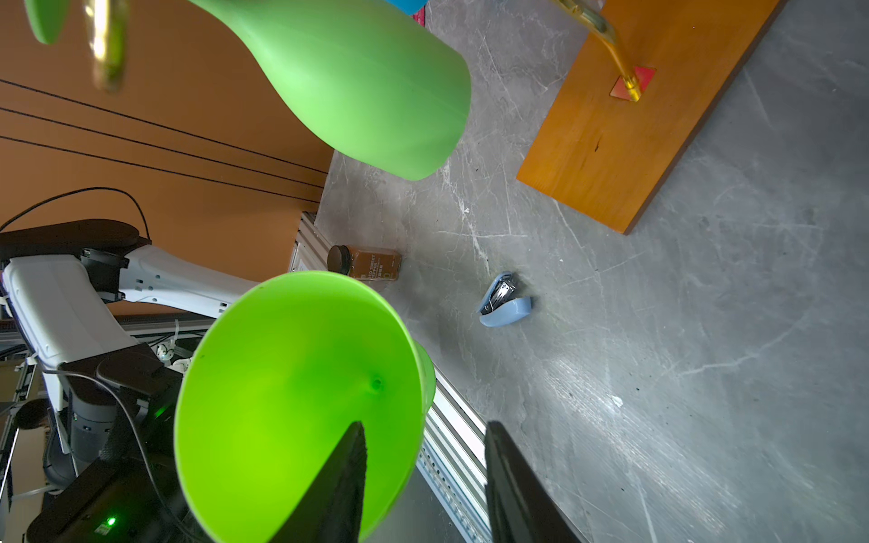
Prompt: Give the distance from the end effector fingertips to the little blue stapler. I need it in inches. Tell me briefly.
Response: That's about 9.8 in.

